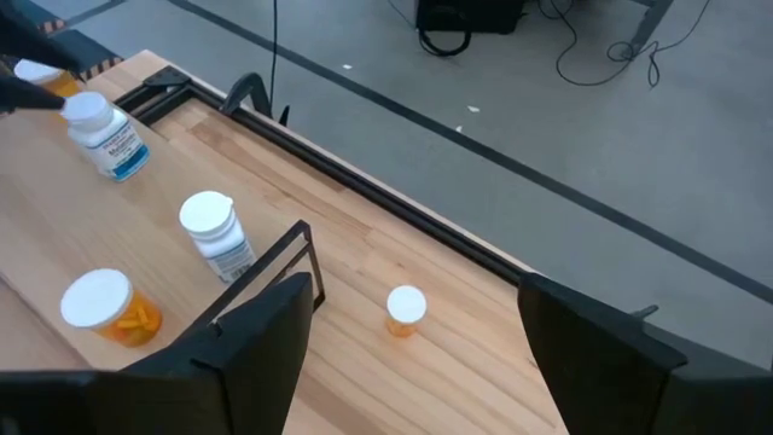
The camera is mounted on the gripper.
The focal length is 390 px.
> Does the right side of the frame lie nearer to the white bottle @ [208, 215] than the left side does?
no
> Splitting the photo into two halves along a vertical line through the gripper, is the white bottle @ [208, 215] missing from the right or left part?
right
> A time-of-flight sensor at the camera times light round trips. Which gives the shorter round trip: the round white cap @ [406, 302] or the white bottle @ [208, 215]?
the white bottle
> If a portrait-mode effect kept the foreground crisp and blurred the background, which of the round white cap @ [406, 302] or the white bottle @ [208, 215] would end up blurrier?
the round white cap
